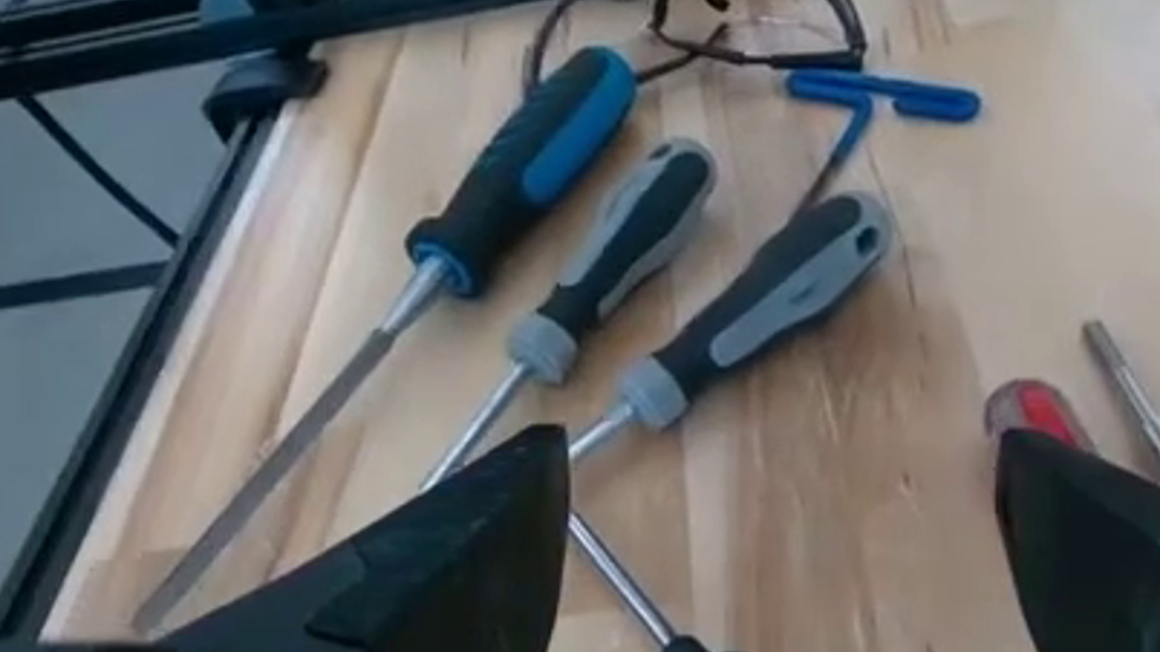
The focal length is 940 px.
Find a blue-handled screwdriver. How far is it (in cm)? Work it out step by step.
Location: (543, 148)
Endpoints: (134, 616), (621, 61)
Size in pixels = sqrt((621 - 134)^2 + (616 - 61)^2) = 738 px
True size: about 24.6 cm
Distance = focal length * true size / size in pixels = 940 * 24.6 / 738 = 31.3 cm
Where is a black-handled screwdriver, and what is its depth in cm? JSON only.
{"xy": [647, 217], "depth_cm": 30.6}
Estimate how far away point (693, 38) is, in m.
0.423
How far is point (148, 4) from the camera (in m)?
0.521
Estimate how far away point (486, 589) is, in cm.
7.5
